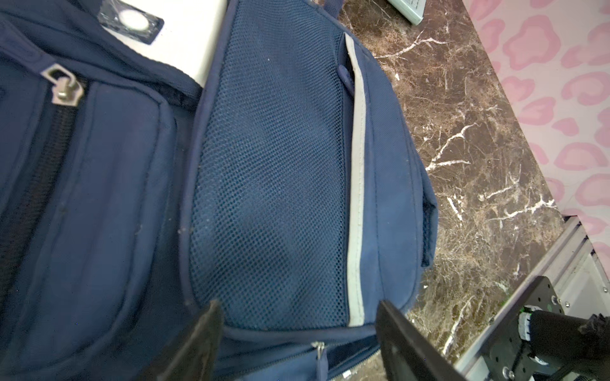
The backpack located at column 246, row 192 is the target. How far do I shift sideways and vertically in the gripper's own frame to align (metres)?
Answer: left by 0.026 m; up by 0.038 m
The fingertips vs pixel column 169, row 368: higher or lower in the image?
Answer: higher
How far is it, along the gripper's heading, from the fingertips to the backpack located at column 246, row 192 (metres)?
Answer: 0.033 m
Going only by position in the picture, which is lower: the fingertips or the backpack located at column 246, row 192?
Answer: the fingertips
